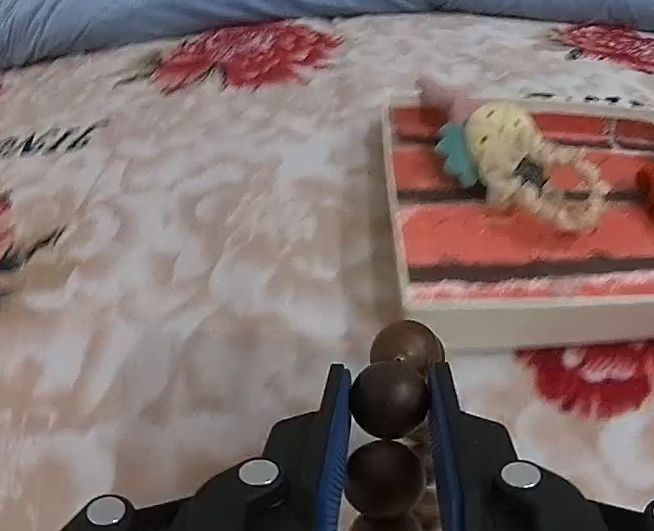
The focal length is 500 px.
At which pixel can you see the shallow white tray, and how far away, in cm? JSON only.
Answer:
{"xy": [631, 309], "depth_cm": 21.0}

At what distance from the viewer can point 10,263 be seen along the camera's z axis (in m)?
0.317

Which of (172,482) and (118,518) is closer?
(118,518)

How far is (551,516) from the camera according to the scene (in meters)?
0.061

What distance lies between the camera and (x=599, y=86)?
0.479 metres

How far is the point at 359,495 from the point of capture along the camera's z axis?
10.8 cm

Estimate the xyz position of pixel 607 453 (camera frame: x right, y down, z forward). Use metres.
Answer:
(0.125, 0.087, 0.189)

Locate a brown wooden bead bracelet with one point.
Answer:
(389,454)

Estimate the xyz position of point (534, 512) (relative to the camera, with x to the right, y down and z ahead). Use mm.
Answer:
(30, 37, 63)

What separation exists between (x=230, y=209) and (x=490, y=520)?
0.977ft

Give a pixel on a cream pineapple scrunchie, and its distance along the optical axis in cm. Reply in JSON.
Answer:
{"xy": [518, 163], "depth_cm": 30.8}

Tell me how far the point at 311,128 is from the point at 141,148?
0.516 ft

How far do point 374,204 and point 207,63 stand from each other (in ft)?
1.231

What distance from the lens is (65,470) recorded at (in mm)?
201

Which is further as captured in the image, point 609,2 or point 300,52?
point 609,2

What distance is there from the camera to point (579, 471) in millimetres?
185

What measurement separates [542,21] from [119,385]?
0.797m

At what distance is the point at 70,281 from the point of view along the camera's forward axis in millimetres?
300

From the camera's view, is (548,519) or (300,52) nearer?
(548,519)

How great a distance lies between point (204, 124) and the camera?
1.486 ft
